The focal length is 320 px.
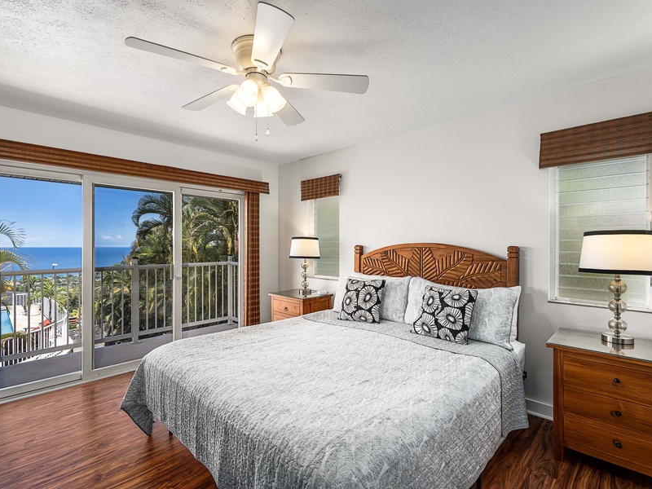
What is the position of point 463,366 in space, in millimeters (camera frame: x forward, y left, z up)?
(1937, -816, -725)

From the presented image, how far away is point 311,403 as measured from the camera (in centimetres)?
149

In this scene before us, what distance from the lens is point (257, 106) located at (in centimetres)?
206

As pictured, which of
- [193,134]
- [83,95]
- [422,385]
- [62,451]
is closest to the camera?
[422,385]

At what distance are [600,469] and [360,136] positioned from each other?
132 inches

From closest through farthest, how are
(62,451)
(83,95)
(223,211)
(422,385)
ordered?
(422,385), (62,451), (83,95), (223,211)

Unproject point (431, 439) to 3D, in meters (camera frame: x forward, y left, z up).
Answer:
(1.35, -0.44, -0.81)

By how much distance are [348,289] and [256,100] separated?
6.31ft

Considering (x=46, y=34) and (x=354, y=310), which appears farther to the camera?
(x=354, y=310)

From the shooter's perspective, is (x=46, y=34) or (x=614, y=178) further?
(x=614, y=178)

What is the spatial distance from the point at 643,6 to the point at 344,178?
2.86 m

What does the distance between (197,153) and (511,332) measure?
153 inches

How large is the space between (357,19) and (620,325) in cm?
247

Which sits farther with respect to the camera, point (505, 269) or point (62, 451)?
point (505, 269)

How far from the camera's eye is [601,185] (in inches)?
95.1

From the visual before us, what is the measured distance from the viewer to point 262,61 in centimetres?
170

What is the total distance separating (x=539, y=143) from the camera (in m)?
2.66

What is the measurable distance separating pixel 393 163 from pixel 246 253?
2.33 metres

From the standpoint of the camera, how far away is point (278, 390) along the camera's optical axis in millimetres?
1619

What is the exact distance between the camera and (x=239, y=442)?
138 cm

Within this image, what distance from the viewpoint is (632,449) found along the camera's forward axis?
188 cm

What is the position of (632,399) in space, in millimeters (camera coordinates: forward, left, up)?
(1882, -1763, -895)

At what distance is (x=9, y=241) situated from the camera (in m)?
3.16
